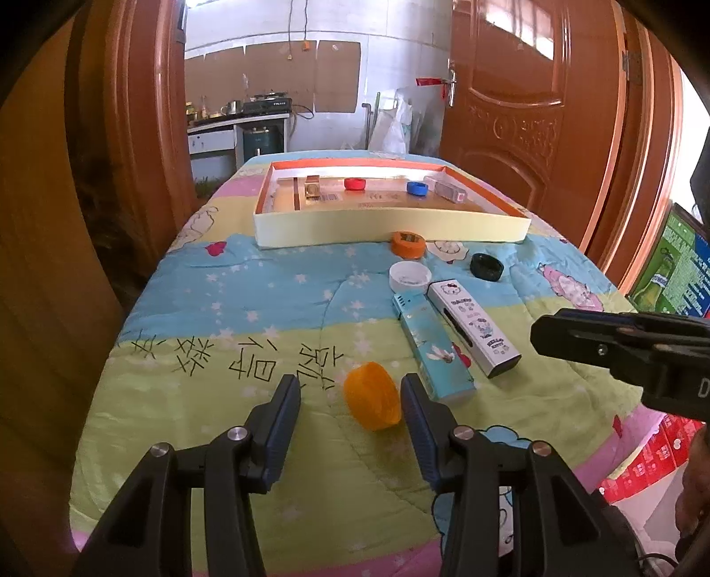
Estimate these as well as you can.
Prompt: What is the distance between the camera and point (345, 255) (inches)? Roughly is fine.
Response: Its depth is about 9 inches.

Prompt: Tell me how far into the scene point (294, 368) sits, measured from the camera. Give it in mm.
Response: It's roughly 139 millimetres from the lens.

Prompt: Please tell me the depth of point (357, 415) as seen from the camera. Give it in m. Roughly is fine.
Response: It's roughly 0.11 metres from the lens.

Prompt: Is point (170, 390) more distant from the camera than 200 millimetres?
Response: no

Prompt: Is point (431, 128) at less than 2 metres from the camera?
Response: yes

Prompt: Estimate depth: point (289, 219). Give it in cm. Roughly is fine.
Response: 21 centimetres or so.

